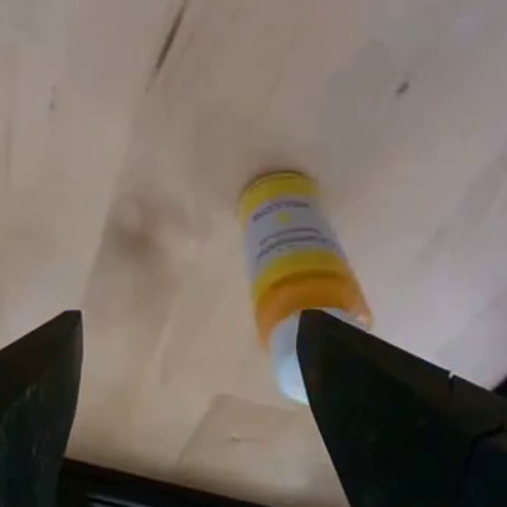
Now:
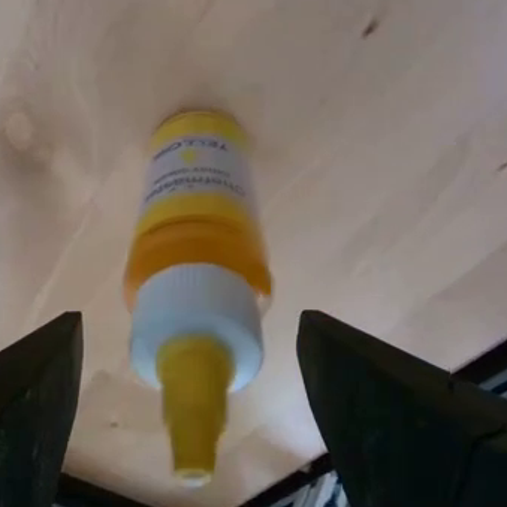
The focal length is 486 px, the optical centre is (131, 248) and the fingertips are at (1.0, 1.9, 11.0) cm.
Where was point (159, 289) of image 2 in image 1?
[290, 333]
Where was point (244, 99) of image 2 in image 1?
[308, 155]
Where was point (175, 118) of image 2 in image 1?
[258, 183]
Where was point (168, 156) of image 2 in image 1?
[264, 219]
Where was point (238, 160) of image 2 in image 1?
[318, 210]
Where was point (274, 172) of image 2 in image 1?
[344, 208]
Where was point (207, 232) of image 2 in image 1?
[310, 284]
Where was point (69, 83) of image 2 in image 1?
[166, 174]
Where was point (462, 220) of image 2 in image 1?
out of view
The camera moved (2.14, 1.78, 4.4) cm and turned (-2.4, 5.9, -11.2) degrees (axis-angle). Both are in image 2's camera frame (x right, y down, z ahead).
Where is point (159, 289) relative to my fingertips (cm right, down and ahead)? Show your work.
Match in image 1: (290, 333)
Lens distortion: small
Corrected for the turn = (290, 333) rotated by (2.4, -5.9, 11.2) degrees = (219, 334)
Parallax in x = 219 - 159 = 60 px
Pixels from centre = 219 - 131 = 88 px
Depth = (focal length * move right - pixels from centre * move ahead) / parallax = (486 * 2.14 - 88 * 4.4) / 60 = (1040.04 - 387.2) / 60 = 652.84 / 60 = 10.9 cm
Right of the camera = (x - centre x) * depth / focal length = (159 - 131) * 10.9 / 486 = 0.6 cm
Down from the camera = (y - centre y) * depth / focal length = (289 - 248) * 10.9 / 486 = 0.9 cm
From the fingertips = (right, down, depth) - fingertips = (0.6, 0.9, 10.9) - (1.0, 1.9, 11.0) = (-0.4, -1.0, -0.1) cm
Is that point where the fingertips would close? yes
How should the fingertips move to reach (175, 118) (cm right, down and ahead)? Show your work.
Match in image 1: (258, 183)
Lens distortion: small
Corrected for the turn = (258, 183) rotated by (2.4, -5.9, 11.2) degrees = (218, 185)
Parallax in y = 185 - 118 = 67 px
Pixels from centre = 185 - 248 = -63 px
Depth = (focal length * move down - pixels from centre * move ahead) / parallax = (486 * 1.78 - (-63) * 4.4) / 67 = (865.08 - (-277.2)) / 67 = 1142.28 / 67 = 17.0 cm
Right of the camera = (x - centre x) * depth / focal length = (175 - 131) * 17.0 / 486 = 1.5 cm
Down from the camera = (y - centre y) * depth / focal length = (118 - 248) * 17.0 / 486 = -4.5 cm
From the fingertips = (right, down, depth) - fingertips = (1.5, -4.5, 17.0) - (1.0, 1.9, 11.0) = (0.5, -6.4, 6.0) cm
Is that point where the fingertips would close? no
